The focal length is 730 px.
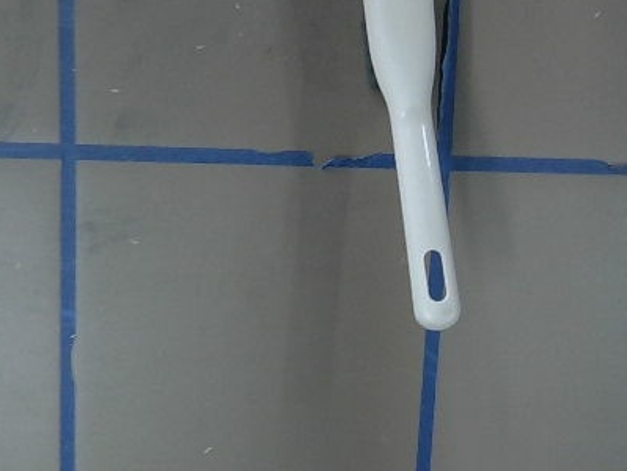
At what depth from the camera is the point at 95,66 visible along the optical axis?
447mm

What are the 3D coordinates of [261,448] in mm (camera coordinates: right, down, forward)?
(-35, 143, 489)

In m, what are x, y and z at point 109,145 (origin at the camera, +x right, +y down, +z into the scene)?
(-0.128, -0.056, 0.455)

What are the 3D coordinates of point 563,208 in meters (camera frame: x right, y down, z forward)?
(0.162, -0.018, 0.475)

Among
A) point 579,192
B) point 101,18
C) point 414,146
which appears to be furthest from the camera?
point 579,192

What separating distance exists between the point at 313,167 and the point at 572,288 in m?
0.19

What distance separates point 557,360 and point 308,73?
0.826 ft

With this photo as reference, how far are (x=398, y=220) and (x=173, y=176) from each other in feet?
0.48

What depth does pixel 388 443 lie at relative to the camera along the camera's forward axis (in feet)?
1.62

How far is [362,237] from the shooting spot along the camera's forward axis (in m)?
0.47

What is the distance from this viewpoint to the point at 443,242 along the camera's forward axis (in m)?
0.39

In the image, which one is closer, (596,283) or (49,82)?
(49,82)

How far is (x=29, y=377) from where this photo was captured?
0.47 metres

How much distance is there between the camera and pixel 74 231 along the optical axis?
0.46m

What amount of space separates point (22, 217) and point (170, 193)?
9.4cm

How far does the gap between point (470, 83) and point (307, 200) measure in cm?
12.6

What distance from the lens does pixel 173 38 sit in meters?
0.45

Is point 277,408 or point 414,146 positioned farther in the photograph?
point 277,408

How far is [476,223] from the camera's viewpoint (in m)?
0.47

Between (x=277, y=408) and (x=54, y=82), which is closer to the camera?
(x=54, y=82)

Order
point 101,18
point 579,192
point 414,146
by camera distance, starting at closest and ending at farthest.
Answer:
point 414,146, point 101,18, point 579,192

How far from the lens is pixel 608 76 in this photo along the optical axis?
46.5 centimetres

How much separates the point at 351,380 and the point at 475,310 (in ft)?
0.31
